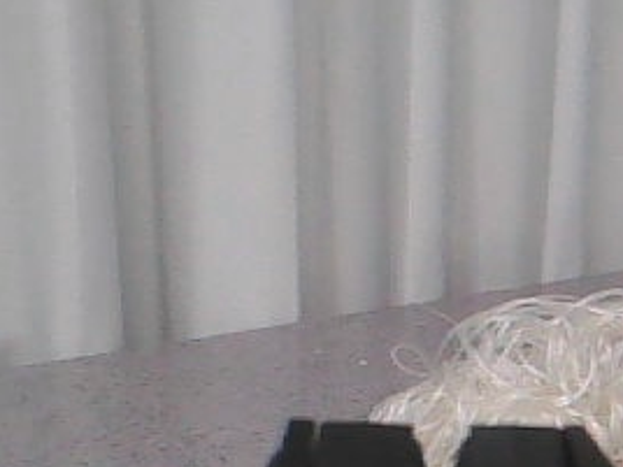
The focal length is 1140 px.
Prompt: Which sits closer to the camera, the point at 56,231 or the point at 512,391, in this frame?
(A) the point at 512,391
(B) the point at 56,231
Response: A

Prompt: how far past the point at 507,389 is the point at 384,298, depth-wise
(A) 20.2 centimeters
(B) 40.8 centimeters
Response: B

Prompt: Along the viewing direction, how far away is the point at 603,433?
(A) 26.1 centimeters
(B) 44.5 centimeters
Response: B

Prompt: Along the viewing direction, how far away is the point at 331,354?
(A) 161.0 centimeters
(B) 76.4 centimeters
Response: B

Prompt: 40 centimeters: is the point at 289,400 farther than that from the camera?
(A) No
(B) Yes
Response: B

